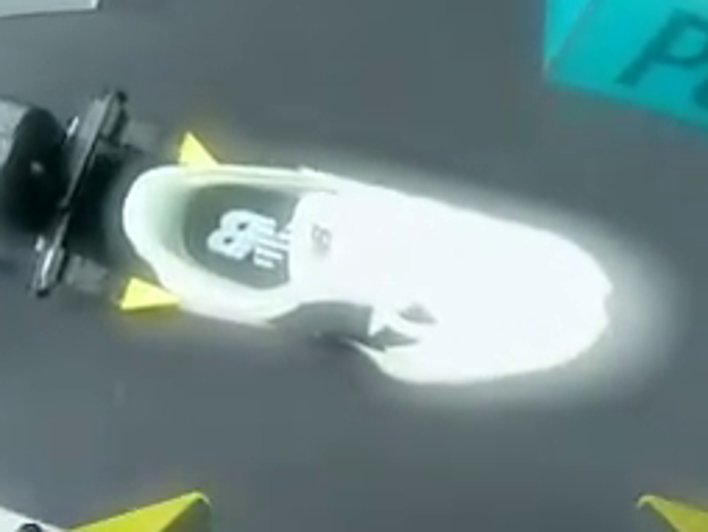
how wide would u say the sneaker at <369, 274> is
Options: 0.9 inches | 1.4 inches | 3.5 inches | 2.2 inches
-> 3.5 inches
